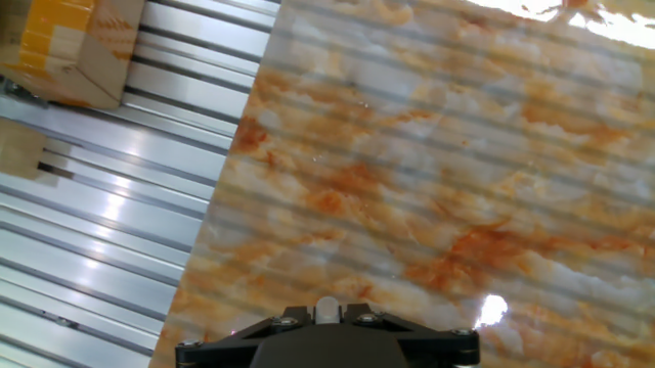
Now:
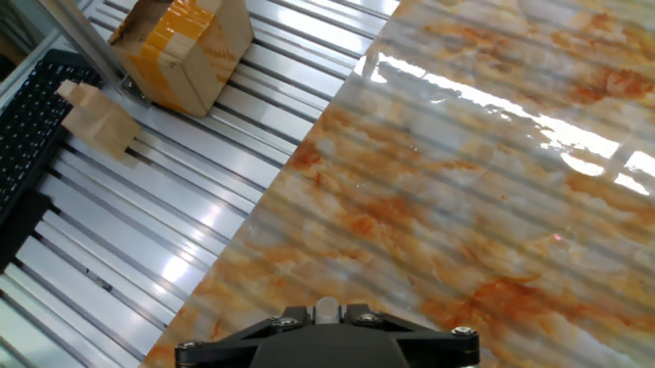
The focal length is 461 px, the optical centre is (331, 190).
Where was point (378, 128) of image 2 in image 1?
[320, 87]
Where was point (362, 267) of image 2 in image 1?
[339, 246]
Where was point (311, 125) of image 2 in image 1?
[246, 96]
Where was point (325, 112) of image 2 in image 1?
[258, 78]
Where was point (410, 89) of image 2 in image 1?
[345, 33]
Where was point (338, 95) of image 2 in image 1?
[267, 54]
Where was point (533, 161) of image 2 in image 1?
[487, 96]
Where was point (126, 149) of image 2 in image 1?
[38, 165]
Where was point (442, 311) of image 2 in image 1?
[425, 272]
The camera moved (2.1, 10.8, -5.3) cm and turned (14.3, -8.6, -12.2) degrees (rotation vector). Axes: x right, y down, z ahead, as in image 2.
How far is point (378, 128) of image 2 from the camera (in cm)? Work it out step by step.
In image 1: (320, 87)
Lens distortion: small
Corrected for the turn = (320, 87) rotated by (-14.3, 8.6, 12.2) degrees = (398, 210)
Disparity in y = 210 - 128 = 82 px
Pixels from centre = 210 - 190 = 20 px
Depth = (focal length * move down - pixels from centre * move ahead) / disparity = (461 * 10.8 - 20 * (-5.3)) / 82 = (4978.8 - (-106)) / 82 = 5084.8 / 82 = 62.0 cm
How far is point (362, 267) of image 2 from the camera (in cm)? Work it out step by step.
In image 1: (339, 246)
Lens distortion: small
Corrected for the turn = (339, 246) rotated by (-14.3, 8.6, 12.2) degrees = (386, 378)
Disparity in y = 378 - 267 = 111 px
Pixels from centre = 378 - 190 = 188 px
Depth = (focal length * move down - pixels from centre * move ahead) / disparity = (461 * 10.8 - 188 * (-5.3)) / 111 = (4978.8 - (-996.4)) / 111 = 5975.2 / 111 = 53.8 cm
